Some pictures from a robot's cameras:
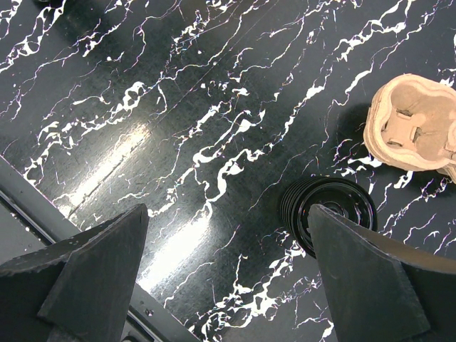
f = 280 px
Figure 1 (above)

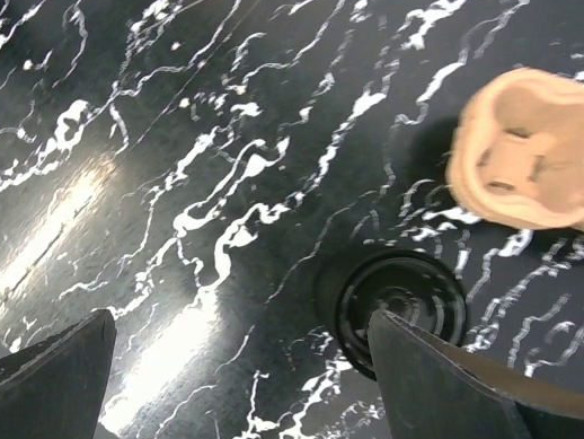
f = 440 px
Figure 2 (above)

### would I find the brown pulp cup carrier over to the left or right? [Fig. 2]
right

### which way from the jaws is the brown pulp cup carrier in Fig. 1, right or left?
right

